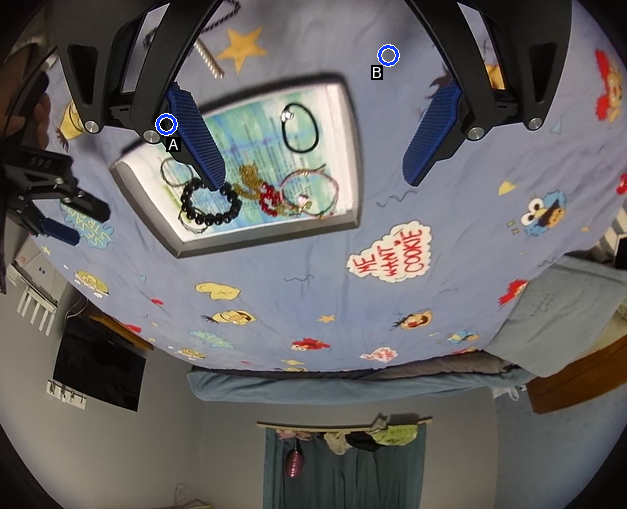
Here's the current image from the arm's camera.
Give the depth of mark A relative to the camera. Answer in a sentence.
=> From the lens, mark A is about 6.3cm away.
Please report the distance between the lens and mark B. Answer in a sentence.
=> The range from the camera to mark B is 16.7cm.
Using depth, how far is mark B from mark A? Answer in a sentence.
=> The direct distance between mark B and mark A works out to 21.6cm.
